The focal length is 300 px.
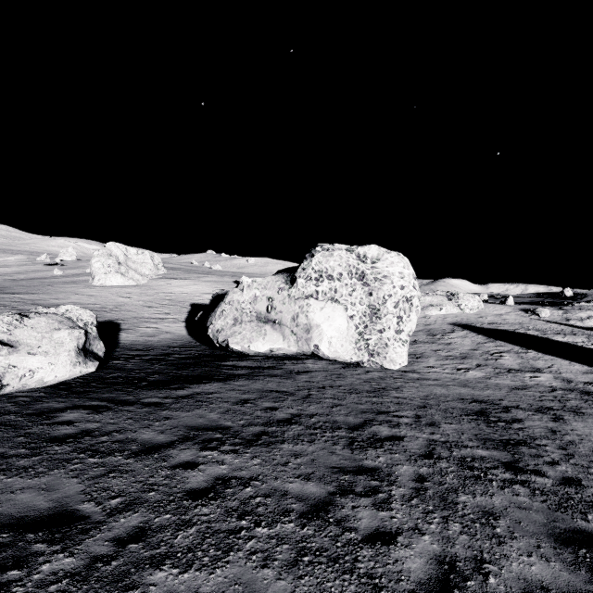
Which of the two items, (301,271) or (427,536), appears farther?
(301,271)

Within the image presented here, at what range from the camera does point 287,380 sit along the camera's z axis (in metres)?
14.1

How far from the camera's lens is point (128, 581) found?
379cm

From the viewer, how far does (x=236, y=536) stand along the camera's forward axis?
4691 mm

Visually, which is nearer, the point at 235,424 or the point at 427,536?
the point at 427,536

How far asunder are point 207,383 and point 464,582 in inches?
417

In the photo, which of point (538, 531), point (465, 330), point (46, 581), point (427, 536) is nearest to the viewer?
point (46, 581)

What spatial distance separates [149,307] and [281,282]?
27.2 metres

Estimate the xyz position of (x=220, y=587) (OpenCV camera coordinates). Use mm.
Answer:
(-975, 3762, 3828)

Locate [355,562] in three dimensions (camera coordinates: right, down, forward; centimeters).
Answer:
(88, 397, 441)

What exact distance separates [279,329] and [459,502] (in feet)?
42.5

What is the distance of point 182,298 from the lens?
45.1 m

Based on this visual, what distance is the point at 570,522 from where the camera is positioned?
5805mm

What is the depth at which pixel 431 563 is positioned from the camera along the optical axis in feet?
14.9

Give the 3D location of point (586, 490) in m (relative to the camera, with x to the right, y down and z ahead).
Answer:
(6.81, 4.56, 6.97)

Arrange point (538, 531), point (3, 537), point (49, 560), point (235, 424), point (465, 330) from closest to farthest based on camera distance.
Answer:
1. point (49, 560)
2. point (3, 537)
3. point (538, 531)
4. point (235, 424)
5. point (465, 330)

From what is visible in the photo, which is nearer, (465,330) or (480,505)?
(480,505)

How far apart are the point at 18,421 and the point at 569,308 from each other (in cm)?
5842

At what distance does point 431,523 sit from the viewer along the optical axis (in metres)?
5.38

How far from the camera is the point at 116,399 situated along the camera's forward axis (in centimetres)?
1002

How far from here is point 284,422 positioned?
931 centimetres

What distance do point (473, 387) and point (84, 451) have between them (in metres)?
16.0

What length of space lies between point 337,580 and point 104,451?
5614 millimetres
